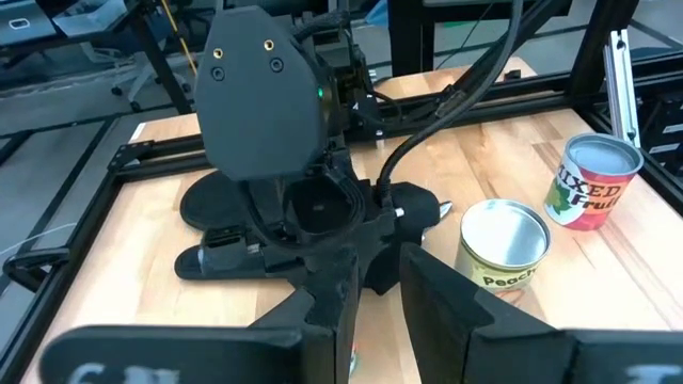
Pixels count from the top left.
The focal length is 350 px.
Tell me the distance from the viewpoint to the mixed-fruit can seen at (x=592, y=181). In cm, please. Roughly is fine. ~33 cm
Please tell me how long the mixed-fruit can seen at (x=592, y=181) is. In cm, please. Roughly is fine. ~10 cm
